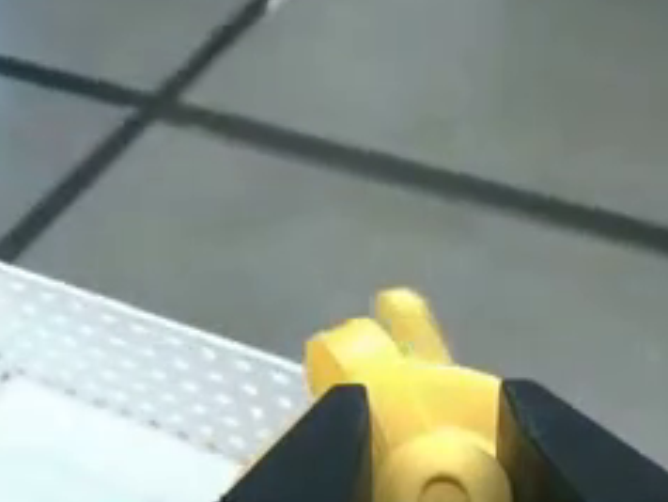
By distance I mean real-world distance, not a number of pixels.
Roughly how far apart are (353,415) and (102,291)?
180.7cm

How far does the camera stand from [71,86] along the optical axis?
92.68 inches

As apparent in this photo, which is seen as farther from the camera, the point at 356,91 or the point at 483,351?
the point at 356,91

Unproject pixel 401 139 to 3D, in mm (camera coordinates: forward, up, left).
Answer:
(2090, 251, -155)

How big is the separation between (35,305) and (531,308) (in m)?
1.320

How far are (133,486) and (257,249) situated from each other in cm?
137.0

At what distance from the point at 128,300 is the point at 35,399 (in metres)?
1.271

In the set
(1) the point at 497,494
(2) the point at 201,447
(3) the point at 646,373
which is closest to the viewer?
(1) the point at 497,494

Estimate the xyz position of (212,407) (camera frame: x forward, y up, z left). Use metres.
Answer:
(0.489, -0.083, 0.064)

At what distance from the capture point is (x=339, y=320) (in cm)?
173.3

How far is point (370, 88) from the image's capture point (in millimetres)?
2233

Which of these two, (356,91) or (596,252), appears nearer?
(596,252)

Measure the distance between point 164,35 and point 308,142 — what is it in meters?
0.637

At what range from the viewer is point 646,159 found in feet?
6.451

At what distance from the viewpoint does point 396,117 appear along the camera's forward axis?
84.70 inches

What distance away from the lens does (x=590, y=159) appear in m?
1.983

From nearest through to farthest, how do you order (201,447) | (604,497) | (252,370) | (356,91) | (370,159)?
(604,497), (252,370), (201,447), (370,159), (356,91)

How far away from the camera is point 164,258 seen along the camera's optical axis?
1896mm

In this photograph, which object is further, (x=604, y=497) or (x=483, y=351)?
(x=483, y=351)

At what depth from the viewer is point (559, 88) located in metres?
2.163

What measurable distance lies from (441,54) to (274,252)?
765 mm

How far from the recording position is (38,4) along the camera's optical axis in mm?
2657

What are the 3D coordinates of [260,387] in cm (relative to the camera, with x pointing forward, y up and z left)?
(45.0, -6.7, 3.5)
